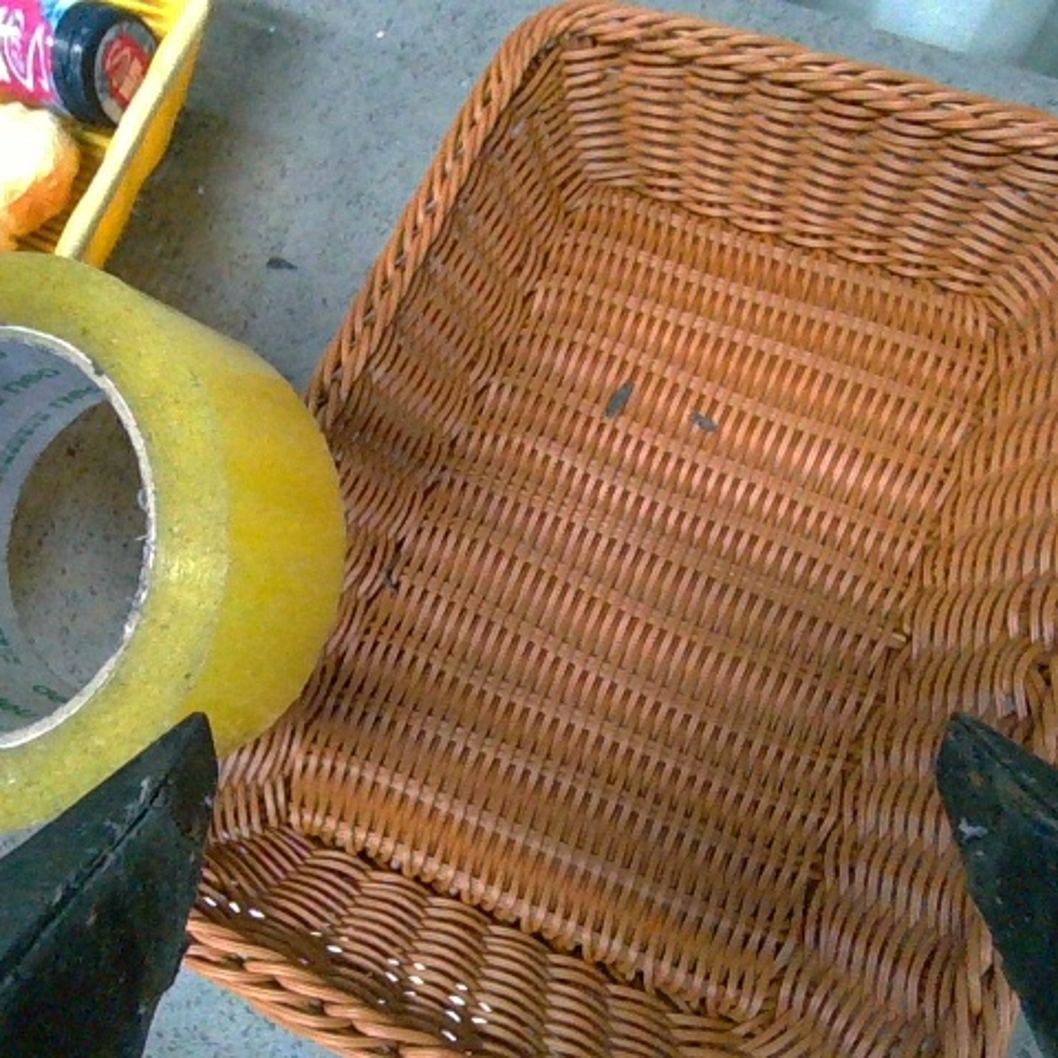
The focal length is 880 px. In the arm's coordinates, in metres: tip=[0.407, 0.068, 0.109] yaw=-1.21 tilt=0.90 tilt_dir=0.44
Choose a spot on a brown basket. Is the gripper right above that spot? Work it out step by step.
Brown basket: pixel (746, 397)
Where the gripper would land: (561, 832)
Offset right in the picture ≈ 0.070 m
Offset up in the picture ≈ 0.152 m
Picture right, in the arm's axes = (cos(yaw), sin(yaw)) = (cos(-1.21), sin(-1.21)) = (0.353, -0.936)
Picture up, in the arm's axes = (-sin(yaw), cos(yaw)) = (0.936, 0.353)
Move = offset right × picture right + offset up × picture up = 0.070 × (0.353, -0.936) + 0.152 × (0.936, 0.353) = (0.167, -0.012) m
New position = tip + move = (0.407, 0.068) + (0.167, -0.012) = (0.574, 0.056) m
Distance to move = √(0.167² + (-0.012)²) = 0.167 m
Lined up (within 0.02 m)? 0.167 ≥ 0.02, so no
